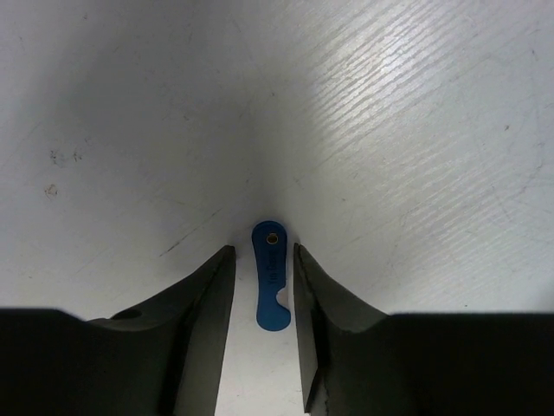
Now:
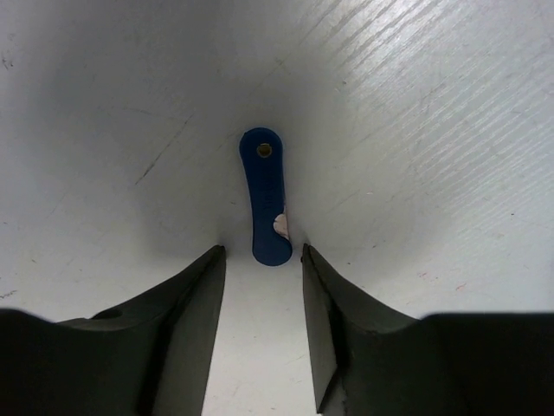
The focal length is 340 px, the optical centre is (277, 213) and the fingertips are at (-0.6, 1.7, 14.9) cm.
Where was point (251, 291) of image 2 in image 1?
[251, 353]
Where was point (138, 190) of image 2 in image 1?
[161, 261]
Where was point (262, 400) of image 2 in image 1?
out of view
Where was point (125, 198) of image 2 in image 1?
[146, 267]
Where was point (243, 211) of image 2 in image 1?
[250, 286]
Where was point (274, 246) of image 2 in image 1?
[276, 314]
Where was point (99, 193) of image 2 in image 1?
[124, 261]
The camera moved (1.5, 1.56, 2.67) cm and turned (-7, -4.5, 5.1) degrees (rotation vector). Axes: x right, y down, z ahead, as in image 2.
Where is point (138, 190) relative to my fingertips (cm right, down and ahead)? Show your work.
Same point in image 1: (161, 261)
Lens distortion: small
Corrected for the turn = (161, 261) rotated by (7, 4.5, -5.1) degrees = (194, 227)
Shift in x = 194 - 138 = 56 px
Pixels from centre = 194 - 277 = -83 px
Depth = (focal length · move right - pixels from centre · move ahead) / shift = (340 · 1.5 - (-83) · 2.67) / 56 = (510 - (-221.61)) / 56 = 731.61 / 56 = 13.1 cm
Right of the camera = (x - centre x) · depth / focal length = (138 - 277) · 13.1 / 340 = -5.4 cm
Down from the camera = (y - centre y) · depth / focal length = (190 - 213) · 13.1 / 340 = -0.9 cm
From the fingertips = (right, down, depth) - fingertips = (-5.4, -0.9, 13.1) - (-0.6, 1.7, 14.9) = (-4.8, -2.6, -1.8) cm
Would closing now pinch that exact spot? no
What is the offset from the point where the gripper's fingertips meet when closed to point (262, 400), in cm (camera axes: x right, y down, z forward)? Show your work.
Same point in image 1: out of view, so can't triangulate
Estimated depth ≈ 23.7 cm
Right of the camera ≈ -1.0 cm
Down from the camera ≈ 13.2 cm
From the fingertips = (right, down, depth) - fingertips = (-1.0, 13.2, 23.7) - (-0.6, 1.7, 14.9) = (-0.4, 11.5, 8.8) cm
Would closing now pinch that exact spot? no
